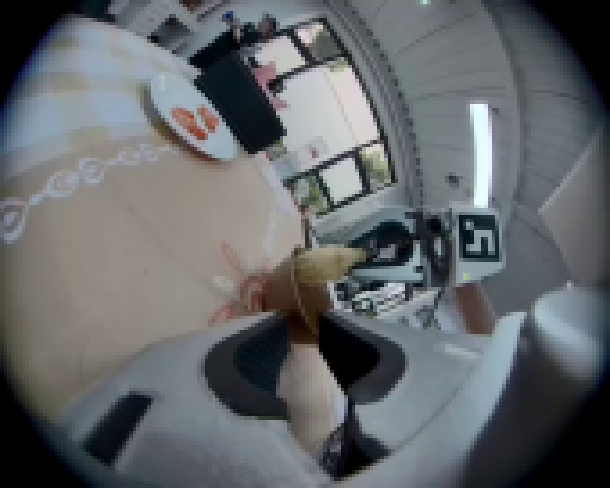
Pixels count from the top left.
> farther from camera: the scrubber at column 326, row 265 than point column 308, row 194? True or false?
False.
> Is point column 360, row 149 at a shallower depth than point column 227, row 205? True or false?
False.
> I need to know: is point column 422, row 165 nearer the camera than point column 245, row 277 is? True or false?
False.
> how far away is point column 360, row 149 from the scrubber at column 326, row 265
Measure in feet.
They're about 10.5 feet apart.
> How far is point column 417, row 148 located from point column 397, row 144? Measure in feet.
Best guess: 1.3 feet.
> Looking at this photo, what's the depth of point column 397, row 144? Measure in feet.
I'd estimate 7.2 feet.
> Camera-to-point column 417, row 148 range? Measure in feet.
That's 6.7 feet.
